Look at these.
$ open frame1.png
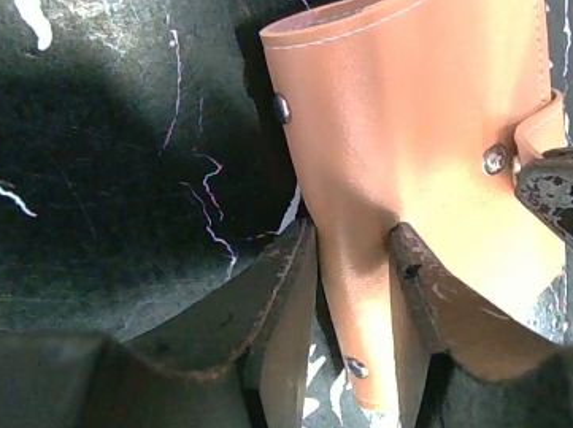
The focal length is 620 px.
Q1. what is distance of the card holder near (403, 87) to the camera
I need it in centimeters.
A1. Roughly 12.9 centimetres.

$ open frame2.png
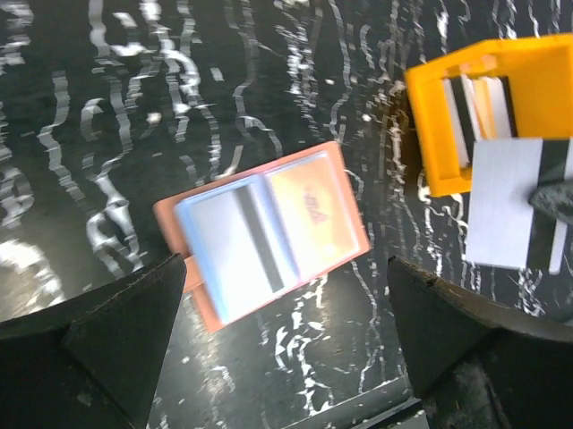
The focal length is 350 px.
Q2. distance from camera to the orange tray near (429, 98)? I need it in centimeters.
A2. Roughly 31.1 centimetres.

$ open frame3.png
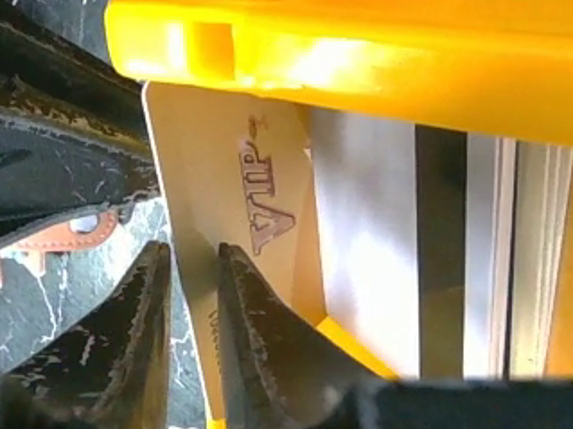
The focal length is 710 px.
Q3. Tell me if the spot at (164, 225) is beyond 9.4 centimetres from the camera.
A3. Yes.

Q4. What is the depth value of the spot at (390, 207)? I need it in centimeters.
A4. Roughly 15.6 centimetres.

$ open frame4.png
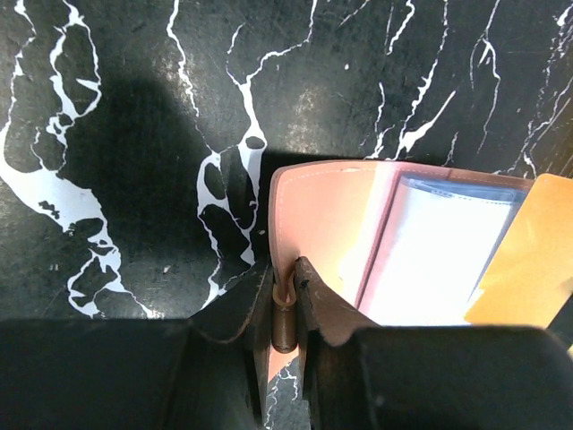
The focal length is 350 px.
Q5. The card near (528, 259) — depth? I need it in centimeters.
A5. Roughly 16.8 centimetres.

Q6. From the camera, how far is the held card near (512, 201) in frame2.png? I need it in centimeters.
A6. Roughly 21.8 centimetres.

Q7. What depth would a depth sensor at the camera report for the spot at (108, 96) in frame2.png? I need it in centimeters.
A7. Roughly 23.3 centimetres.

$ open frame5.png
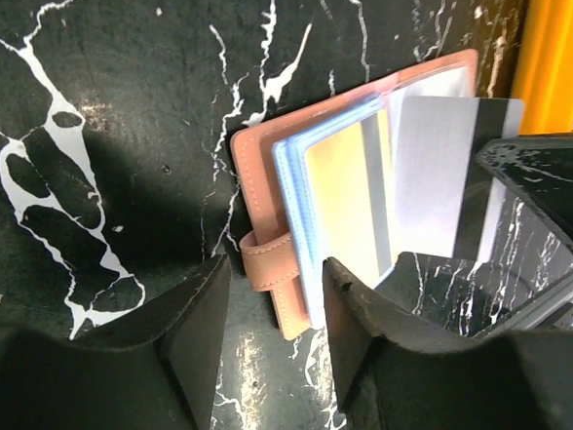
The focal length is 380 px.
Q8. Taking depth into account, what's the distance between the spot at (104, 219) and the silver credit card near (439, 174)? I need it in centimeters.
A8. Roughly 16.1 centimetres.

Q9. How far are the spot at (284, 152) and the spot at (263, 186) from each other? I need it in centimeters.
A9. Roughly 1.7 centimetres.

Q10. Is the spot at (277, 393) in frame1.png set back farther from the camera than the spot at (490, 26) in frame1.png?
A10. No.

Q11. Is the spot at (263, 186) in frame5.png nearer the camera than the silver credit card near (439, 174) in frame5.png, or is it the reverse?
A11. The spot at (263, 186) in frame5.png.

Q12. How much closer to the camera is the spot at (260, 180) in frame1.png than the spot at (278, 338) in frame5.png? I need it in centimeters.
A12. 4.6 centimetres.

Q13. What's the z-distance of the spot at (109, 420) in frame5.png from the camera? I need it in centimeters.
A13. Roughly 5.3 centimetres.

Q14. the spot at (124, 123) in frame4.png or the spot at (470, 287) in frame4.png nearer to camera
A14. The spot at (124, 123) in frame4.png.

